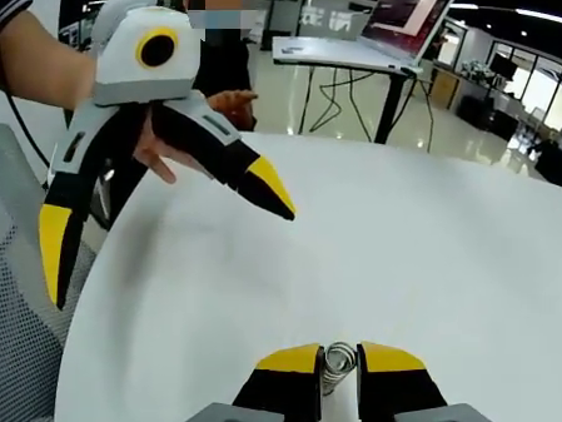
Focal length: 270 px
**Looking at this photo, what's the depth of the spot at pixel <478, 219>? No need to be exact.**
12 in

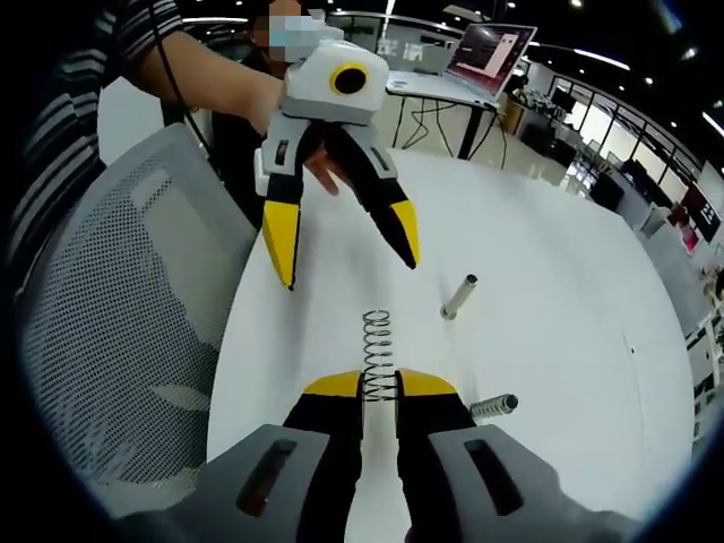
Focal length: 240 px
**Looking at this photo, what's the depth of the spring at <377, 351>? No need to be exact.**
8 in

